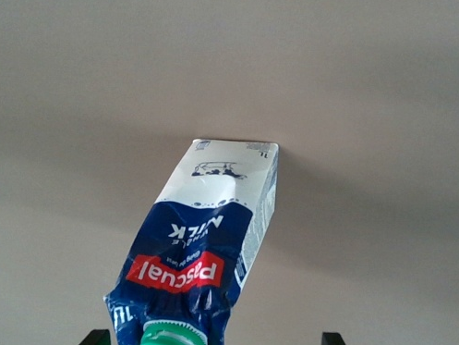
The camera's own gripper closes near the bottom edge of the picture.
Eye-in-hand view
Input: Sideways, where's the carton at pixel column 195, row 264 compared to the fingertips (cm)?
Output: 1.3 cm left
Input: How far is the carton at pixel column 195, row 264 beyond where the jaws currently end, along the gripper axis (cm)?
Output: 1.8 cm
